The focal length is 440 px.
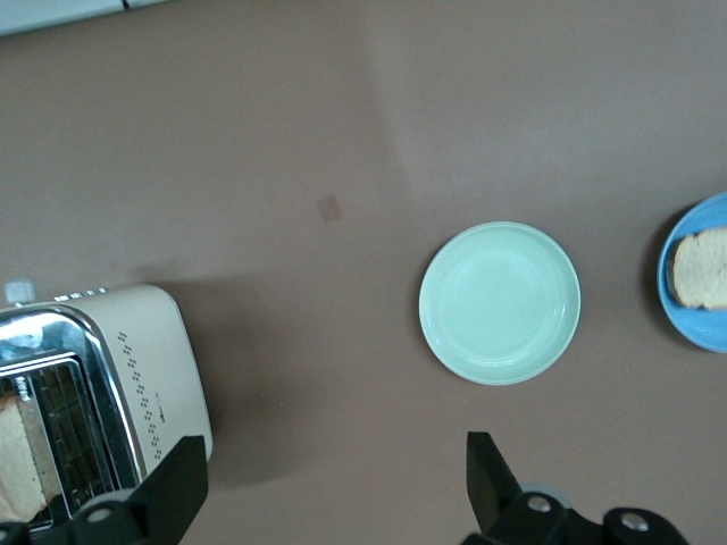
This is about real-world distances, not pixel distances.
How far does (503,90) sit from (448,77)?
7.0cm

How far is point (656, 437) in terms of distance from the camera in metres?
0.581

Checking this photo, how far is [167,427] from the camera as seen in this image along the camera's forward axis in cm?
44.8

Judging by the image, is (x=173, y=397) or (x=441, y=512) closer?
(x=173, y=397)

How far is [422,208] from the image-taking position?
55.0 cm

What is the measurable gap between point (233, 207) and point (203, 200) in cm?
3.8

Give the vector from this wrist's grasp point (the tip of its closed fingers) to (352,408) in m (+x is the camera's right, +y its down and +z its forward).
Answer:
(-0.009, 0.109, 0.411)

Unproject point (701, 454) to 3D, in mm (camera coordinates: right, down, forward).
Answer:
(446, 237, 583)

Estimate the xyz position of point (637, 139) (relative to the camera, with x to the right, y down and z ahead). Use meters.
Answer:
(0.338, -0.173, 0.545)

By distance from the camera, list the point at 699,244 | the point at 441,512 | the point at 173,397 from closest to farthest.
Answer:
the point at 173,397
the point at 699,244
the point at 441,512

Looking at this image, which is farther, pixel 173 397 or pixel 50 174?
pixel 50 174

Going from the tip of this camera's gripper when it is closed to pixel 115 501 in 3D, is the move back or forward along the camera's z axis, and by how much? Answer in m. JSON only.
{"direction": "back", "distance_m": 0.053}

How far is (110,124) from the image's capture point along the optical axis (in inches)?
21.14

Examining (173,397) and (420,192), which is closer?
(173,397)

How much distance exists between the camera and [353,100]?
53.7cm

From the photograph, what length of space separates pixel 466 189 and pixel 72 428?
496 millimetres

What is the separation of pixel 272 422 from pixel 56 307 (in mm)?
295

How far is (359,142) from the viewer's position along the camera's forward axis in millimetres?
542

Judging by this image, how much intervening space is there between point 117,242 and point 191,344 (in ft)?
0.519

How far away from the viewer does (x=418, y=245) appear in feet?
1.820

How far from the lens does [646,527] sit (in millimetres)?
92

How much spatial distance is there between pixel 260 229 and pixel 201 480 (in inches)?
17.03

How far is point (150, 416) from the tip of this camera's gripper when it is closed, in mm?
334

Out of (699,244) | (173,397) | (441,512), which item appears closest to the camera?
(173,397)

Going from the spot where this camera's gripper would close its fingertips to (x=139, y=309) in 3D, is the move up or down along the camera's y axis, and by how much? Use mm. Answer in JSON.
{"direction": "up", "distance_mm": 28}

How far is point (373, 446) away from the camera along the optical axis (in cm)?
58.0

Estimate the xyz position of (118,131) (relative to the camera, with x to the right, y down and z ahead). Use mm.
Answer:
(-306, -180, 538)
